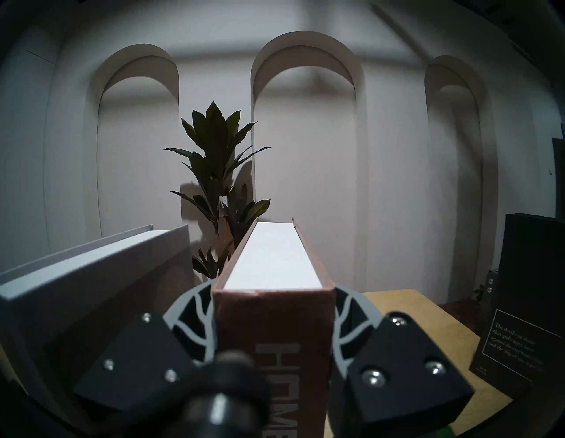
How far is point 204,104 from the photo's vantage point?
136.2cm

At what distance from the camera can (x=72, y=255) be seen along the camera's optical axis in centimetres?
10.8

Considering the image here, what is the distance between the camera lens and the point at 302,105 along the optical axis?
1570mm

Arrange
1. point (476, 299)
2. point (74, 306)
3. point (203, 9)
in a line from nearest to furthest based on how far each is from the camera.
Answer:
point (74, 306), point (203, 9), point (476, 299)

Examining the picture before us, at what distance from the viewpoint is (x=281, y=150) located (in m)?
1.603

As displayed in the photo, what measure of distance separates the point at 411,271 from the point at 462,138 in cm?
127.6

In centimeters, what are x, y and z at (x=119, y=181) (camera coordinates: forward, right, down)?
(155.9, -123.7, -28.4)

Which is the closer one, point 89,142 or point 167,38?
point 167,38

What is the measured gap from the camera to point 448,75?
1.568 metres

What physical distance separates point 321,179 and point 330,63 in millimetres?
918

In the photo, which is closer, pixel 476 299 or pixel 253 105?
pixel 253 105

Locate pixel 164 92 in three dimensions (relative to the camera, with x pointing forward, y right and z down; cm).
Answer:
(150.9, -86.1, -95.8)

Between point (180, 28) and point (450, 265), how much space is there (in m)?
2.931

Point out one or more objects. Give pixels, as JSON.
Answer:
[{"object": "brown book", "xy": [272, 343]}]

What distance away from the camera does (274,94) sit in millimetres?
1556

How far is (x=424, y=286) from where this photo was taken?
173.9 cm

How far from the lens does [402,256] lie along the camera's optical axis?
1528 millimetres

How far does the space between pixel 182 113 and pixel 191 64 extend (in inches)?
13.76
